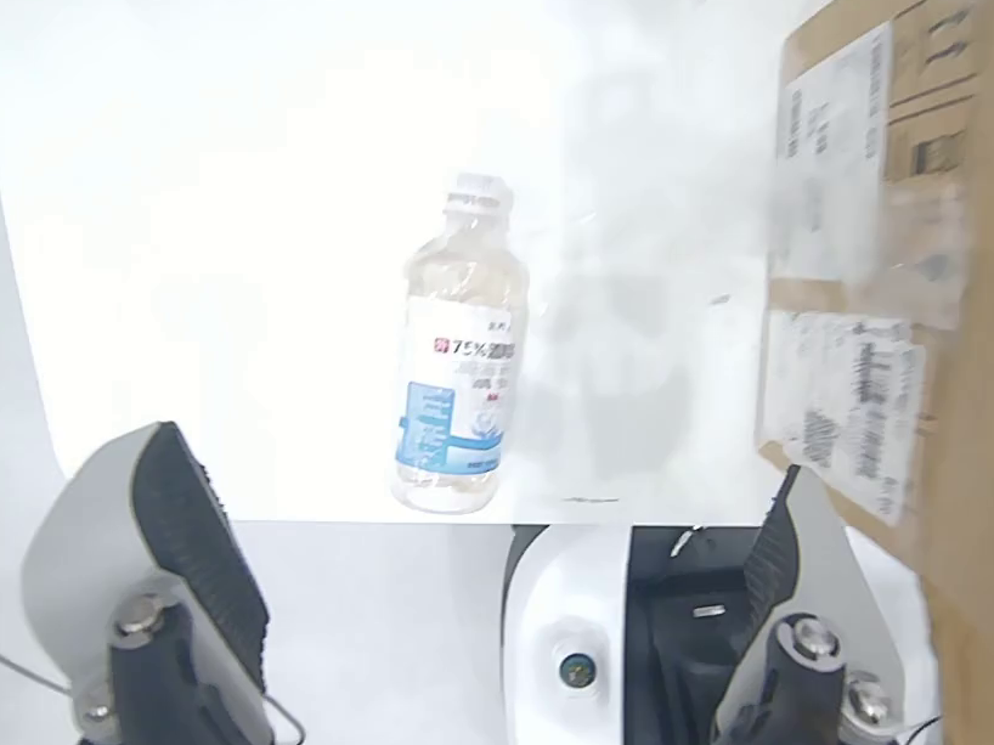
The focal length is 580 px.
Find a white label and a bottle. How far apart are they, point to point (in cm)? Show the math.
White label: at (458, 351), depth ≈ 29.7 cm
Bottle: at (464, 276), depth ≈ 29.4 cm
Difference in the image plane ≈ 3.8 cm
Depth difference = 29.7 - 29.4 = 0.3 cm
Straight-line distance = √(difference in the image plane² + depth difference²) = √(3.8² + 0.3²) = 3.8 cm
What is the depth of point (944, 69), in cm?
18.4
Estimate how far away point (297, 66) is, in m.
0.311
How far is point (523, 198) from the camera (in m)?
0.330
